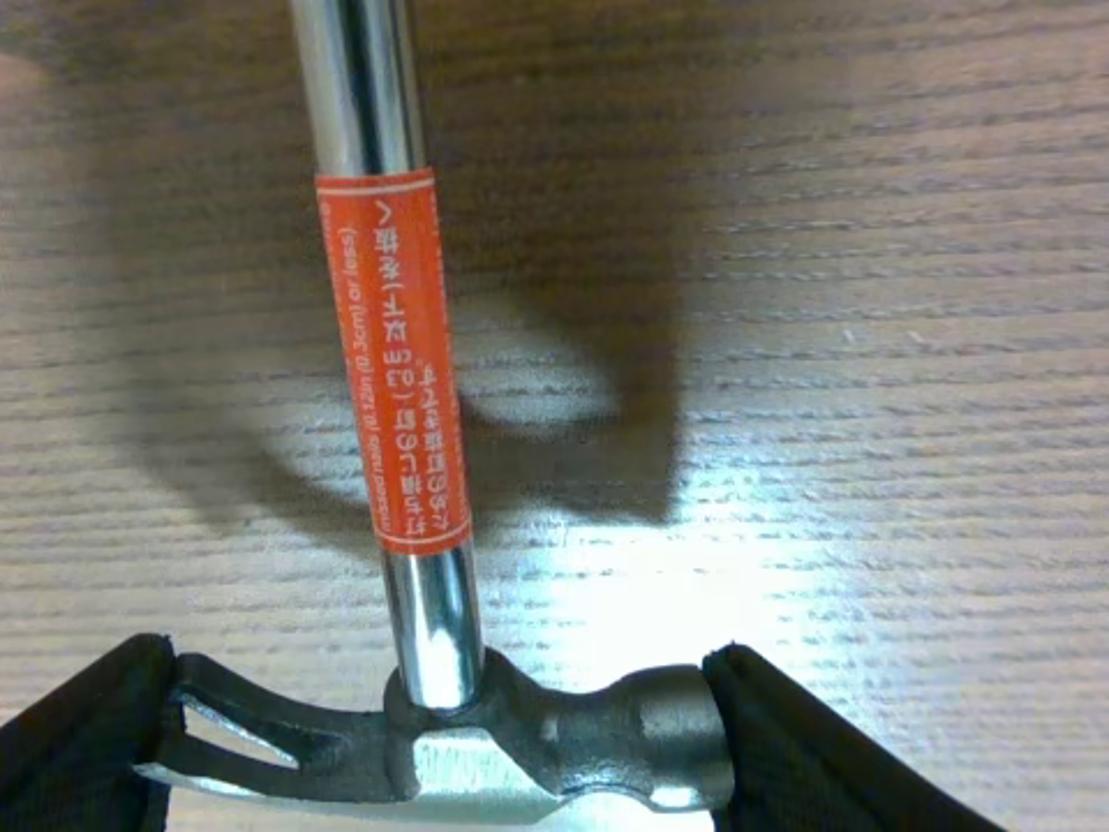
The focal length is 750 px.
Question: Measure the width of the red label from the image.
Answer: About 0.010 metres.

